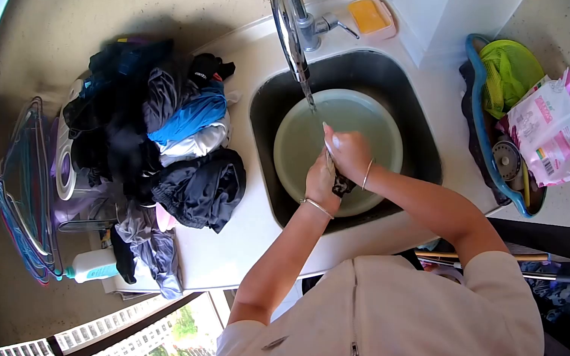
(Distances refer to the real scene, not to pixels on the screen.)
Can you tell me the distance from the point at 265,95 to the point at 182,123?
266mm

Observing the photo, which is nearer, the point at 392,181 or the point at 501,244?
the point at 501,244

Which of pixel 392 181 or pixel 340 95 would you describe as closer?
pixel 392 181

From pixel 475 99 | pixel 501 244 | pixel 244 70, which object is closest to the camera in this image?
pixel 501 244

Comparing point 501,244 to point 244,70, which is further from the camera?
point 244,70

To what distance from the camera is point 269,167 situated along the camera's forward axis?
584 millimetres

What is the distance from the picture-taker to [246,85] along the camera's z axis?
516 millimetres

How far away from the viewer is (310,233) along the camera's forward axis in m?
0.349

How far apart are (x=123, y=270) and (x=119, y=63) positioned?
0.546 metres

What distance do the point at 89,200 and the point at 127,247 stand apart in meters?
0.187

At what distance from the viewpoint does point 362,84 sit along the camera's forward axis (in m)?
0.571

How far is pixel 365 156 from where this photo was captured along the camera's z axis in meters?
0.365

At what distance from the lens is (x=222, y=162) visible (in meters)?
0.435

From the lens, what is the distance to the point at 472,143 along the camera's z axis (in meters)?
0.355

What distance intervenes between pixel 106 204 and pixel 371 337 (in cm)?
72.5

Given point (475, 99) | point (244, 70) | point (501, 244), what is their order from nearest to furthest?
1. point (501, 244)
2. point (475, 99)
3. point (244, 70)

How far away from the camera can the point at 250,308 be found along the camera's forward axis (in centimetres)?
32.1

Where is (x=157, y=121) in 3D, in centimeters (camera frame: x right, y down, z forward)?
(-23.7, -10.4, 37.4)

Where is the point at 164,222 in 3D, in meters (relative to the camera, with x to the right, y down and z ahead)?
(-0.286, 0.105, 0.486)

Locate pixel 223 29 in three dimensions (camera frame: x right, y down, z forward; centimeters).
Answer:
(-15.3, -36.0, 46.4)

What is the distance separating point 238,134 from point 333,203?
0.269m

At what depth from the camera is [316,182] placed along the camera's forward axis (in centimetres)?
35.8

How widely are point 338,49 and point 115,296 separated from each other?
102.4cm
